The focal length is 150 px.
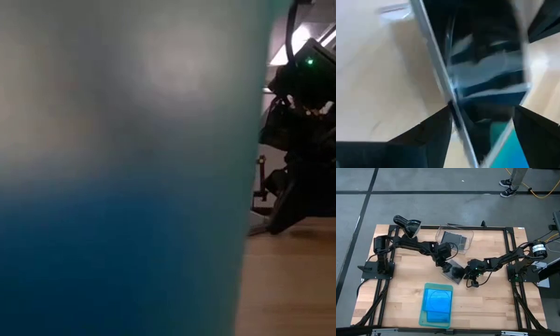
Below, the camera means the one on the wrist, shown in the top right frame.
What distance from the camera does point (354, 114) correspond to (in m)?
0.117

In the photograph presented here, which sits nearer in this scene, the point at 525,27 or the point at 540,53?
the point at 525,27

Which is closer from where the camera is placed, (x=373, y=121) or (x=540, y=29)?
(x=373, y=121)

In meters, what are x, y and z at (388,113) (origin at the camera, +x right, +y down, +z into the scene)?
(-0.048, 0.024, 0.128)

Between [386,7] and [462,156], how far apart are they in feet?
0.541

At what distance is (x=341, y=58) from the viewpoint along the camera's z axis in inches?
4.31

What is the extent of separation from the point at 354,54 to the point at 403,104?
0.052 meters

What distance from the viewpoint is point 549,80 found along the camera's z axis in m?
0.241

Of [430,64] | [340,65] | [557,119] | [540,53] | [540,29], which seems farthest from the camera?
[557,119]

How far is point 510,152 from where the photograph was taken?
0.649 ft

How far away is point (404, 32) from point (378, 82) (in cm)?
4.5

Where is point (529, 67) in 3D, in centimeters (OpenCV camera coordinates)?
(11.8, -2.4, 20.8)

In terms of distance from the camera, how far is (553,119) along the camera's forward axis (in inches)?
10.56

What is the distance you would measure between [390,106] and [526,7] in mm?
194

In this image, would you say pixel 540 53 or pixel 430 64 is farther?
pixel 540 53

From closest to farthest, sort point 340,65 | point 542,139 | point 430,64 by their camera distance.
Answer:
point 542,139 → point 340,65 → point 430,64

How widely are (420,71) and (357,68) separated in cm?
4.6

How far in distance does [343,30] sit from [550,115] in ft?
1.033

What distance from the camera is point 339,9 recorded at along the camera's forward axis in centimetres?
10.5

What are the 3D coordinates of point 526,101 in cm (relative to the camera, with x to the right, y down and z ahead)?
(11.8, 2.6, 21.7)

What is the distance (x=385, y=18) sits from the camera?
11.8 cm

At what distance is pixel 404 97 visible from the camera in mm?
133

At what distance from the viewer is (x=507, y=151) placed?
0.198 m
